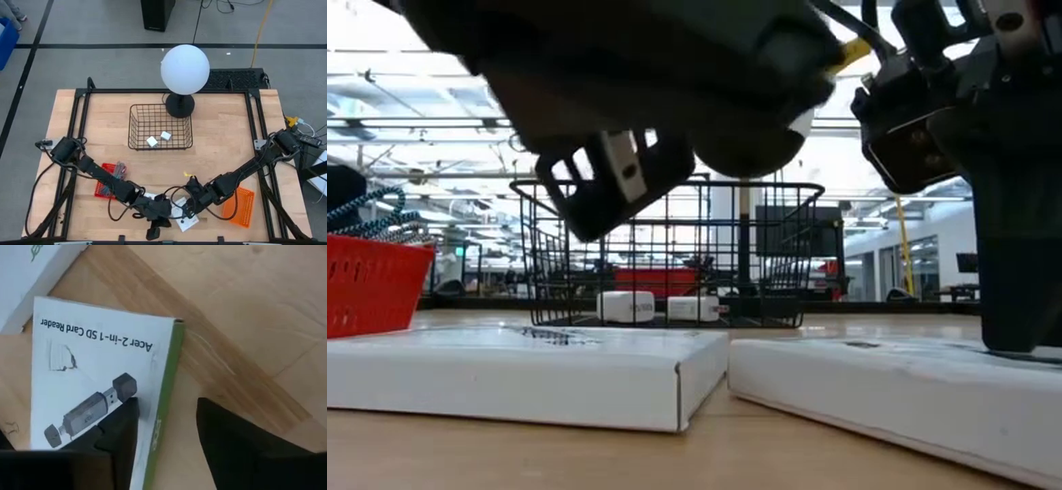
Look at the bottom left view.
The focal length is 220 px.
From where the picture was taken, the white card-reader box at (97, 382) is about 0.102 m away.
For alignment with the white card-reader box at (97, 382), the direction of travel is left.
From the hand camera's perspective, the white card-reader box at (97, 382) is offset from the gripper centerline by 0.014 m up.
